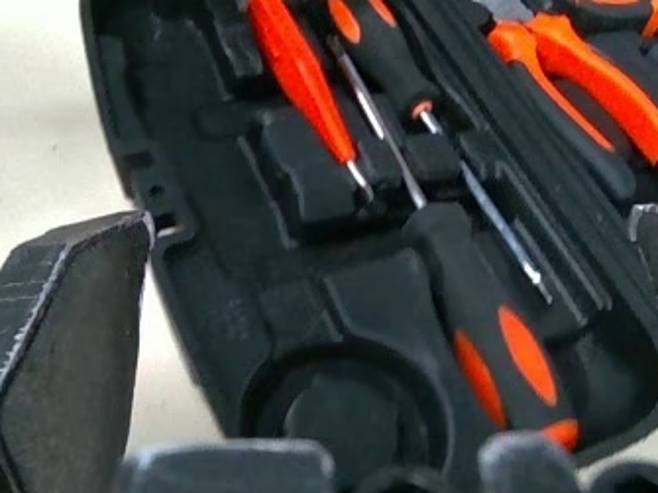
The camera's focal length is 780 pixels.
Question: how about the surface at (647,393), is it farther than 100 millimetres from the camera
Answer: yes

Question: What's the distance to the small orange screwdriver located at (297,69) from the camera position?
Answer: 29.3 centimetres

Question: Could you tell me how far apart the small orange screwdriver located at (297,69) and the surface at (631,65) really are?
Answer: 14.5 centimetres

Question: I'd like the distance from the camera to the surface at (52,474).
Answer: 6.6 centimetres

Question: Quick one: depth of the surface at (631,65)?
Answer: 32.5 centimetres

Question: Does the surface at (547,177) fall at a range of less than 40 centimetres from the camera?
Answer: yes

